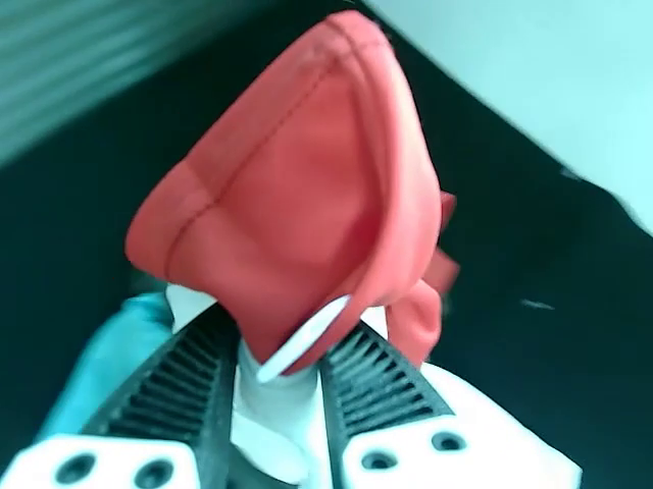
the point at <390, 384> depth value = 93 millimeters
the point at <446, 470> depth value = 72 millimeters
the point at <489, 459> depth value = 73 millimeters
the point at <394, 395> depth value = 90 millimeters
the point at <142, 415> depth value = 86 millimeters
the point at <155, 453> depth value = 73 millimeters
